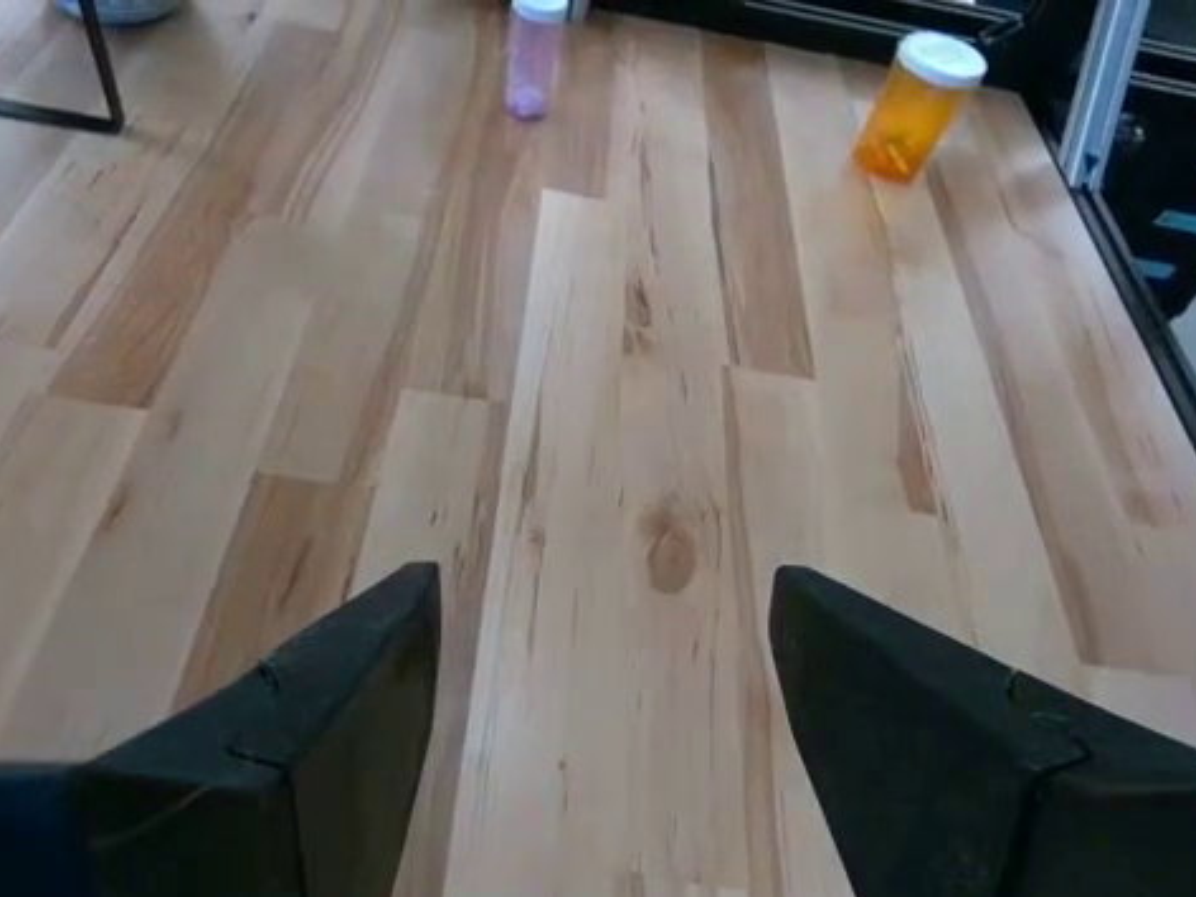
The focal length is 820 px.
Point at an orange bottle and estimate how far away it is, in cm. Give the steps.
Pixel: (938, 67)
Edges: (885, 86), (946, 126)
Span in the image = sqrt((946 - 885)**2 + (126 - 86)**2) = 73 px
True span ~ 4.0 cm
Depth = focal length * true span / span in the image = 820 * 4.0 / 73 = 44.9 cm
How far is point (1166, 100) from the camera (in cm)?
55.6
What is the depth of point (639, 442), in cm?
33.5
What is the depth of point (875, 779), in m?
0.080
